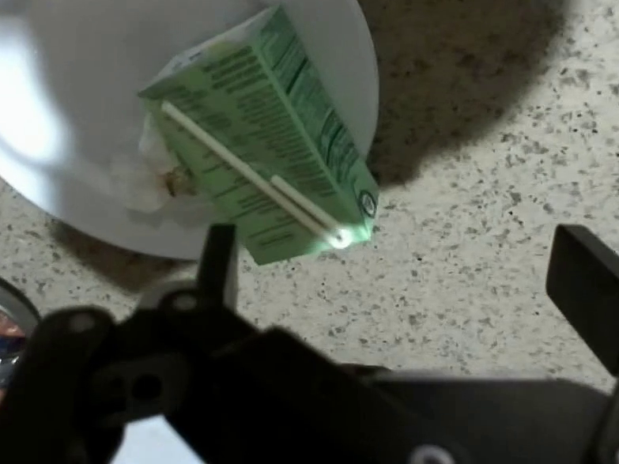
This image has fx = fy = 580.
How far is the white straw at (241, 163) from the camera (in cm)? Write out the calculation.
Physical size ≈ 10.6 cm
Endpoints: (162, 103), (346, 243)
Size in the image = √((346 - 162)² + (243 - 103)²) = 231 px
Depth = focal length · physical size / size in the image = 580 · 10.6 / 231 = 26.6 cm
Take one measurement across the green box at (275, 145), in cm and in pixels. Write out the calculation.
Physical size ≈ 7.4 cm
Endpoints: (198, 186), (336, 113)
Size in the image = √((336 - 198)² + (186 - 113)²) = 156 px
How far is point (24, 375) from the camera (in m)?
0.094
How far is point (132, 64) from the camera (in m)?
0.290
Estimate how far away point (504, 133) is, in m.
0.296
